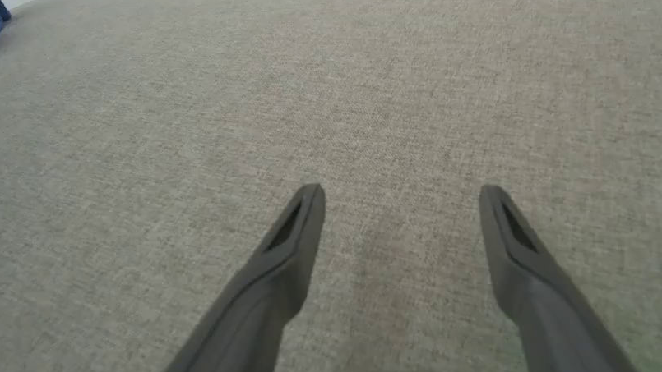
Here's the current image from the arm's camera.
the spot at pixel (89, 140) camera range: 19.6 cm
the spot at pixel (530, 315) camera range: 7.2 cm
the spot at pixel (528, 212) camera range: 11.0 cm
